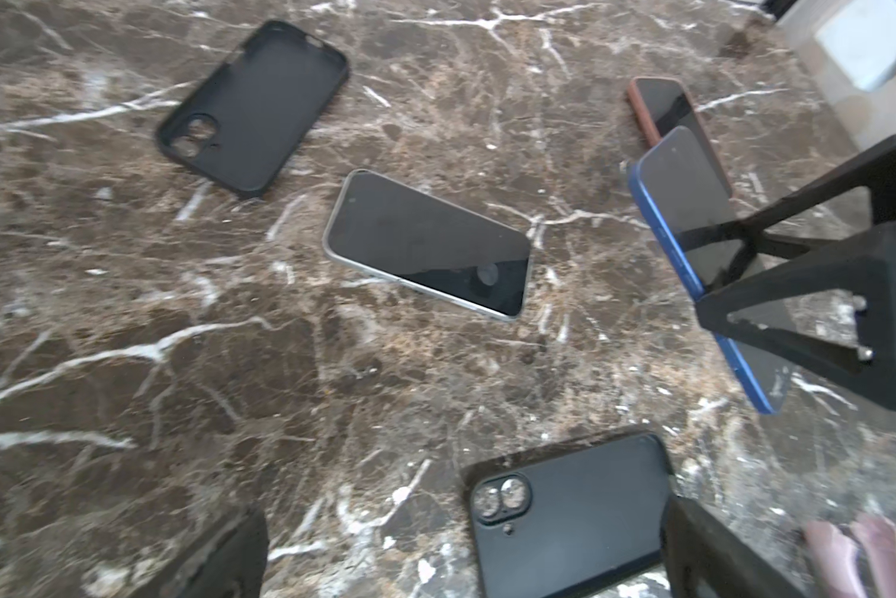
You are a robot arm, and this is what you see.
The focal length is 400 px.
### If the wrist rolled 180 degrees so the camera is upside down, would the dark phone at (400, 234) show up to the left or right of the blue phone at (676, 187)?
right

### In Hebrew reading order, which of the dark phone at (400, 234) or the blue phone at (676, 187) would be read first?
the blue phone

